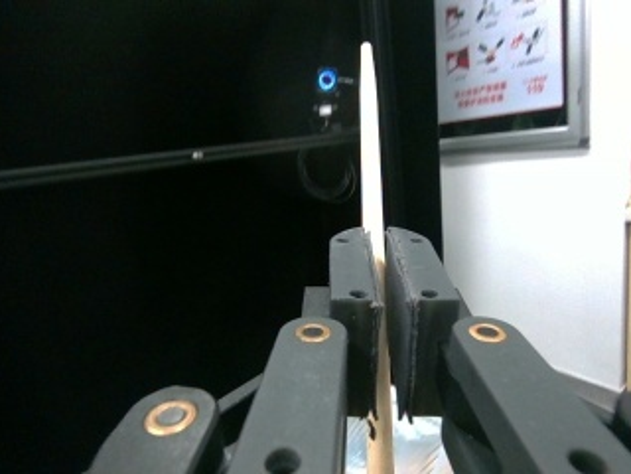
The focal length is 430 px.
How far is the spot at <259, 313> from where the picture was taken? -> 1.53 meters
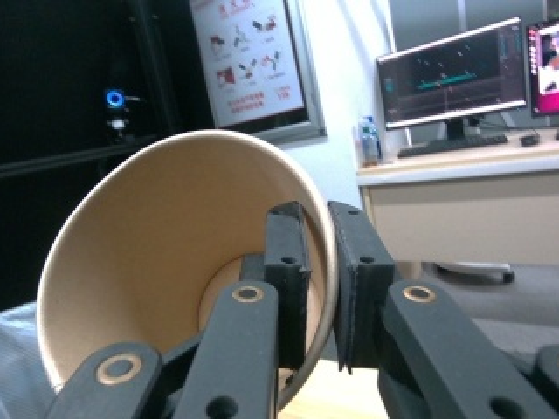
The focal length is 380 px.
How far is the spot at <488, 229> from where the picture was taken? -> 1.40 meters
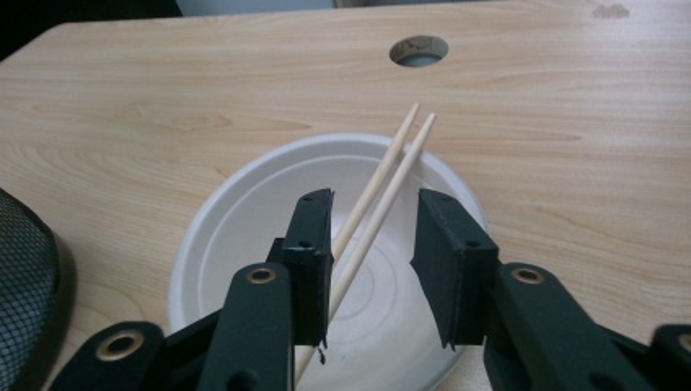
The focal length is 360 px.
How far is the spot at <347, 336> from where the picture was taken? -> 0.17 meters
